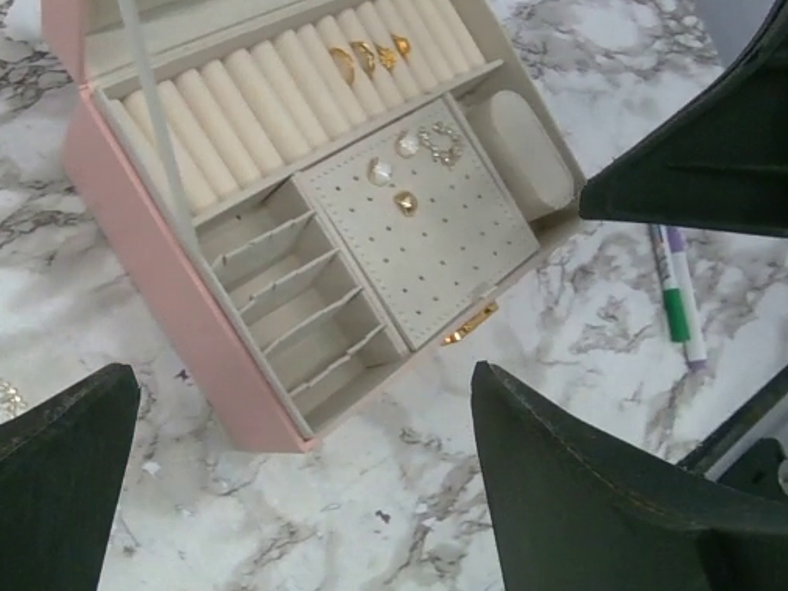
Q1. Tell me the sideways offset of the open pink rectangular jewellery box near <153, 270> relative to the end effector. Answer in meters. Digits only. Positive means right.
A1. -0.073

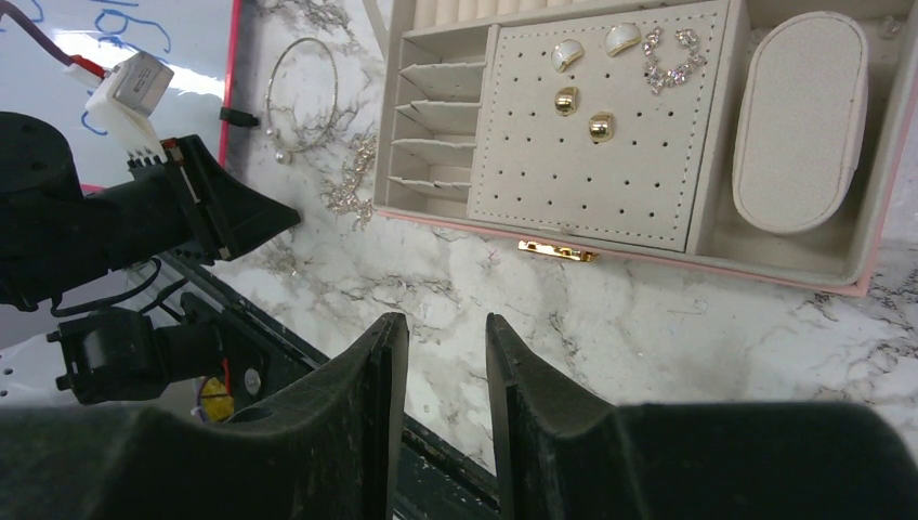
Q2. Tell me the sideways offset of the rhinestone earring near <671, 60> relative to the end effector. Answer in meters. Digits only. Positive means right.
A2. +0.089

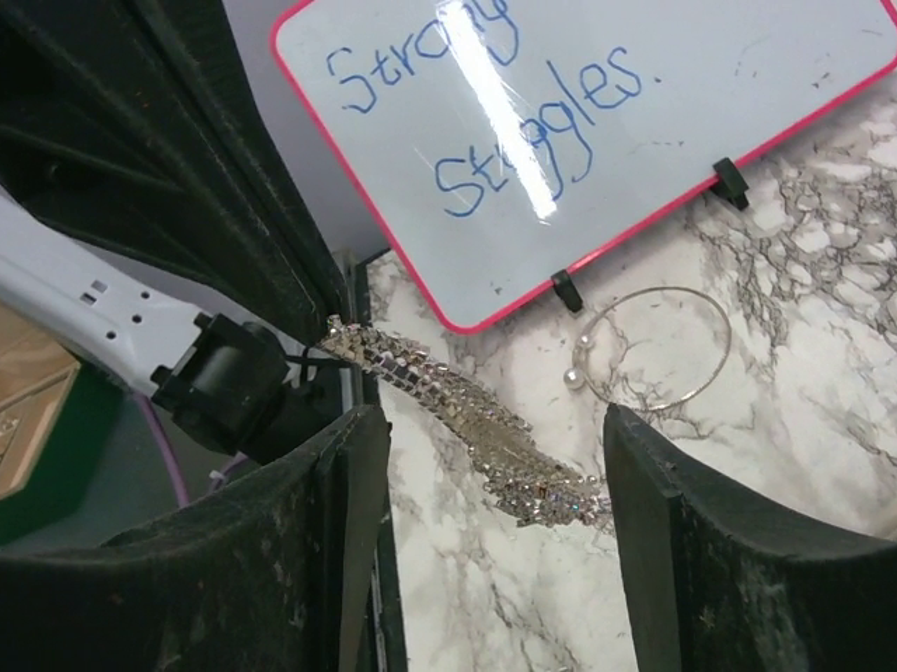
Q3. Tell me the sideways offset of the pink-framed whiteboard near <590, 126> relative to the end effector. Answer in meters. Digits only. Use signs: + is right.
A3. +0.065

